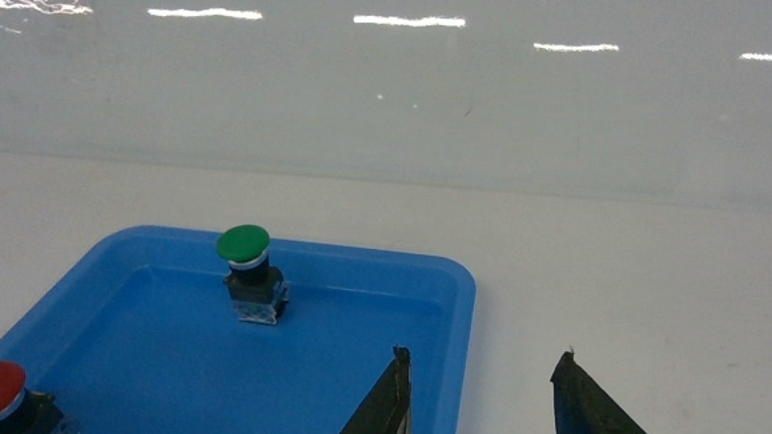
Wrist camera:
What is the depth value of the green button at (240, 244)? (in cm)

37.8 cm

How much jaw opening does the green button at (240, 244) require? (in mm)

36 mm

